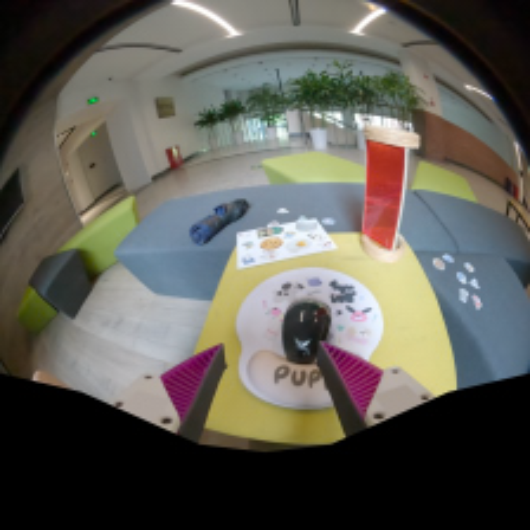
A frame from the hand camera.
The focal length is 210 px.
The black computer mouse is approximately 5.8 centimetres in width.
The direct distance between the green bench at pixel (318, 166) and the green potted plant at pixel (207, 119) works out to 585.6 centimetres.
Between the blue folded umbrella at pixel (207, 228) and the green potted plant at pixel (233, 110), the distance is 604.7 centimetres.
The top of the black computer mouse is 4.5 centimetres above the work surface.
